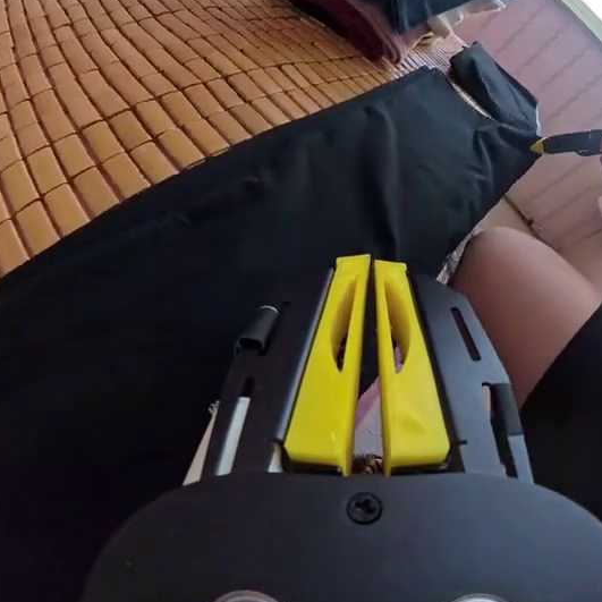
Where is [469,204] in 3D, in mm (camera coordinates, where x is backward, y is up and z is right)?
(-300, 103, 181)

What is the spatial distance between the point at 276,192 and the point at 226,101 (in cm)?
10.9

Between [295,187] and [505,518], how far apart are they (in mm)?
225

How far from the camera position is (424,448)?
6.2 centimetres

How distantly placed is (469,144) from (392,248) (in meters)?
0.26

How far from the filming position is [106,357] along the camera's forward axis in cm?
14.9

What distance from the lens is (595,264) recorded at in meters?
0.94

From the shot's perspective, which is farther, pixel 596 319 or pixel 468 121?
pixel 468 121

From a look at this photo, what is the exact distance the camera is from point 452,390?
0.229ft

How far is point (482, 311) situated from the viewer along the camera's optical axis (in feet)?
0.88

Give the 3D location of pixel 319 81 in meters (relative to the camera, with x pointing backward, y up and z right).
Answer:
(-0.297, 0.238, 0.009)

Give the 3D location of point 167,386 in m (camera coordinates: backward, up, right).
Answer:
(-0.155, -0.043, -0.068)

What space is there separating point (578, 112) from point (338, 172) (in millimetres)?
1387

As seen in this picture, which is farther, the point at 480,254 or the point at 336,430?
the point at 480,254

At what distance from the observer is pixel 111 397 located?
14.3 centimetres

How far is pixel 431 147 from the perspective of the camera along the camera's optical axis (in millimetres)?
314

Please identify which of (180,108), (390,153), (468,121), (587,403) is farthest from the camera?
(468,121)

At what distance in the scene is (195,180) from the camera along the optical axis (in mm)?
203

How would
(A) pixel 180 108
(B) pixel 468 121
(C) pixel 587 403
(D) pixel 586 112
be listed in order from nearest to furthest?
(C) pixel 587 403, (A) pixel 180 108, (B) pixel 468 121, (D) pixel 586 112

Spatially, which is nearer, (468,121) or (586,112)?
(468,121)

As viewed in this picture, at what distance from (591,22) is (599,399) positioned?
1495 millimetres

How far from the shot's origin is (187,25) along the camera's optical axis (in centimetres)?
26.4

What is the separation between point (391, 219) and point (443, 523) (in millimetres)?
235
